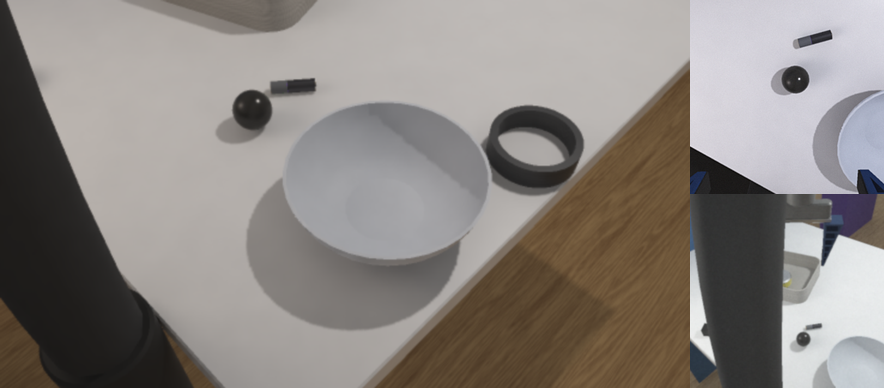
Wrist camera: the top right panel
(1) Could you tell me the side and height adjustment to line the gripper up with the battery? I need it in cm. Format: JSON Positive means right and up.
Solution: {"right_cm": 3.1, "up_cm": 4.3}
(2) how far ahead of the gripper tips is the ball along its axis
I need it in cm. Format: JSON
Solution: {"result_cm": 23.1}
(3) What is the remaining forward travel for the fingers to reach the battery? I need it in cm. Format: JSON
Solution: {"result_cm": 26.0}
